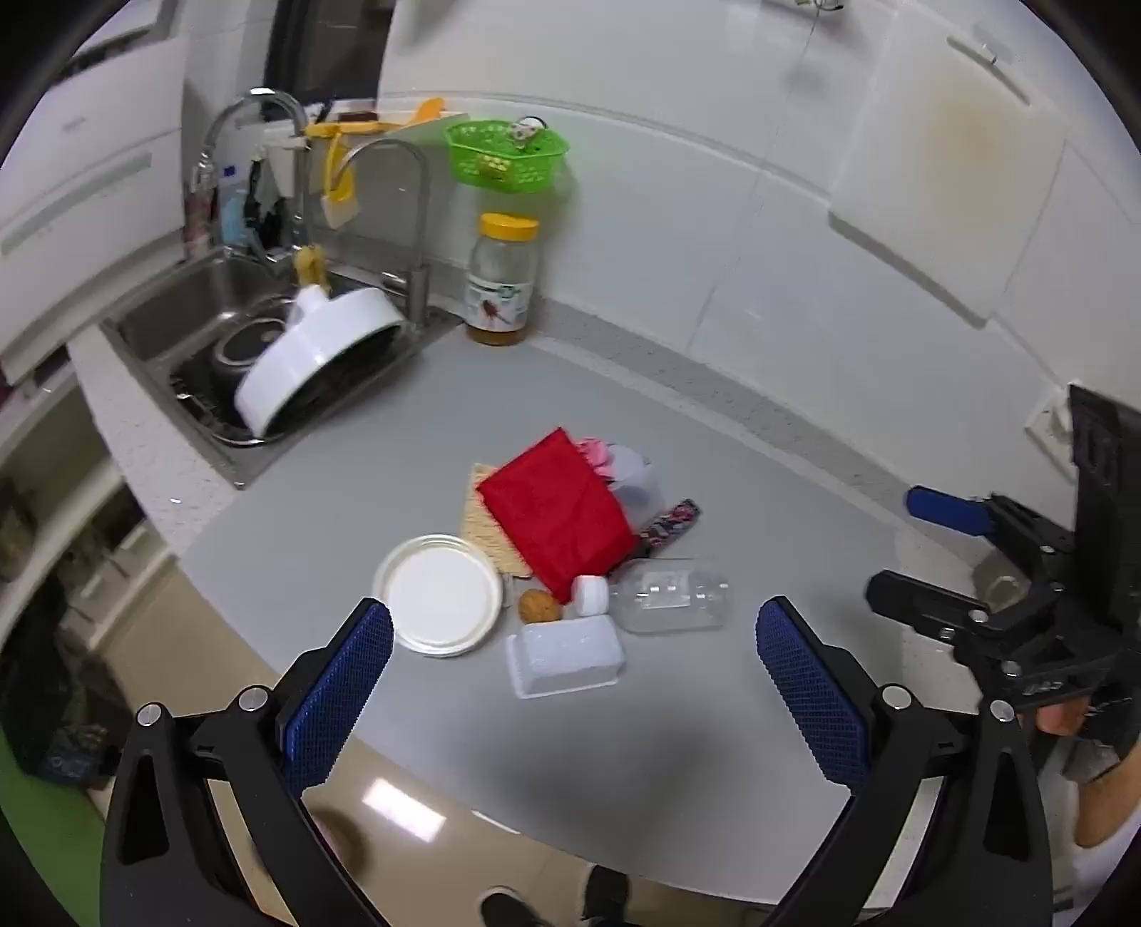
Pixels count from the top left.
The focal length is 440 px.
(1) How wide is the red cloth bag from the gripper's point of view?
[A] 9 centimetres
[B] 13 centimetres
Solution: A
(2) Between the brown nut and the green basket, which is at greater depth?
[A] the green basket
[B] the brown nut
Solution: A
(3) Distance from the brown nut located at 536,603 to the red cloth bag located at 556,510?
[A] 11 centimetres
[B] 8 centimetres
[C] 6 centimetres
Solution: B
